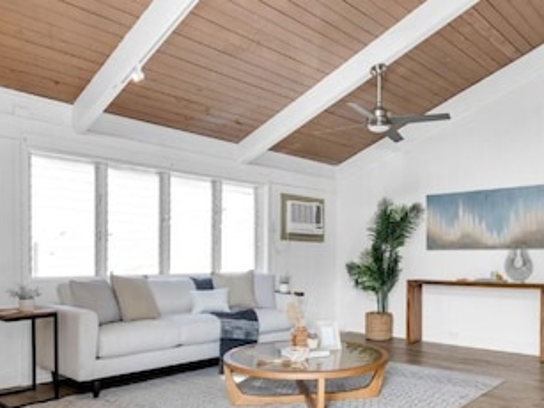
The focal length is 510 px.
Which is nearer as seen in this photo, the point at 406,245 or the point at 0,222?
the point at 0,222

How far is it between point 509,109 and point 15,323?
550 centimetres

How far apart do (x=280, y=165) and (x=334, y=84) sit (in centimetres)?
185

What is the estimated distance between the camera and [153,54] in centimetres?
465

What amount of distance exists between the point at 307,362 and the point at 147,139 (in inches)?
126

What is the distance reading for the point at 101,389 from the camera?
4291 mm

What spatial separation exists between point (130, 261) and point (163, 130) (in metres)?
1.44

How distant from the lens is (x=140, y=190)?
5691 millimetres

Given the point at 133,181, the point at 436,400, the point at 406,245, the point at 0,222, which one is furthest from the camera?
the point at 406,245

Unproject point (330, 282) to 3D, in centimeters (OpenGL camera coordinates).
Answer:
(89, -119, -752)

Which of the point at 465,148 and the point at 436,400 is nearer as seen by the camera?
the point at 436,400

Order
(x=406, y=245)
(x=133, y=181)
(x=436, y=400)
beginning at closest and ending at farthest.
(x=436, y=400), (x=133, y=181), (x=406, y=245)

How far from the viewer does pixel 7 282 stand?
468 cm

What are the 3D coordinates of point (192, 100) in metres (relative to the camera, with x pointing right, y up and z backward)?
(-0.74, 0.99, -5.40)

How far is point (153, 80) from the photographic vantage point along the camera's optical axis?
5022mm

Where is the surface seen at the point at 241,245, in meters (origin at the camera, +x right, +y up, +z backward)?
(-0.35, -0.55, -6.61)

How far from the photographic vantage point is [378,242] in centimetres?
673

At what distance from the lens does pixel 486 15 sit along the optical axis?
15.9 ft

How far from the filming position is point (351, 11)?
14.7 feet

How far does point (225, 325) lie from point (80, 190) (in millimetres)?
1884

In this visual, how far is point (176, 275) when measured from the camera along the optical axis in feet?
18.7

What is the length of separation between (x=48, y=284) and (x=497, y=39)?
495cm

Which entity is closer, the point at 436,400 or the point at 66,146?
the point at 436,400
